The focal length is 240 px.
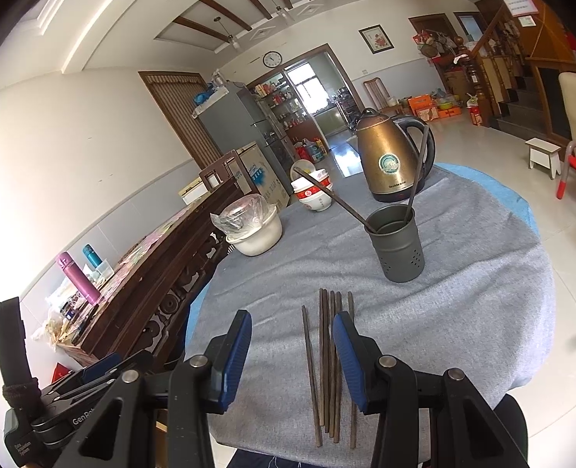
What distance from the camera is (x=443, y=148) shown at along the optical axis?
6.895 feet

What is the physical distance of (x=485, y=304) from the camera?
22.0cm

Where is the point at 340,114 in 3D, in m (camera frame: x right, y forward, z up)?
(1.086, 4.498, 2.542)

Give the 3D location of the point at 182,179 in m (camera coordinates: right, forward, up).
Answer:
(-1.099, 2.276, 0.590)

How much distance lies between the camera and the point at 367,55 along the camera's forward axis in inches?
134.66

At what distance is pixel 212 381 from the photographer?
0.214ft

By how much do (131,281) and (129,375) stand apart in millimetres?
576

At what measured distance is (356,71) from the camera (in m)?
3.65

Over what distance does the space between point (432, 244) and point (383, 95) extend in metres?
4.52

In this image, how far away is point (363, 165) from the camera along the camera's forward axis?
0.57 metres

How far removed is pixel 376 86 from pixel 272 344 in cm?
473.8

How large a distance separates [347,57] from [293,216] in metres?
4.43

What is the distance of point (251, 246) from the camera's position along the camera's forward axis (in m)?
0.68

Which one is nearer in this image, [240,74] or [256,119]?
[256,119]

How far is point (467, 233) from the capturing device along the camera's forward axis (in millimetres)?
338

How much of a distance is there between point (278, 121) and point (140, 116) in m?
2.87

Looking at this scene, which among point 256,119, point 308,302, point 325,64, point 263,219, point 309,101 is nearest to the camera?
point 308,302

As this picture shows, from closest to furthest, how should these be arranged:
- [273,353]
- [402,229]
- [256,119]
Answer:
[402,229]
[273,353]
[256,119]

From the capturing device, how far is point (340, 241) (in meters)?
0.54

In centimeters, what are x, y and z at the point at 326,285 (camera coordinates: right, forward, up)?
(7.3, 43.6, -9.5)

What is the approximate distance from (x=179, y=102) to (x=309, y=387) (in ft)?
11.17

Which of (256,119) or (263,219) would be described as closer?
(263,219)

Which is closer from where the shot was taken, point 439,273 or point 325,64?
point 439,273
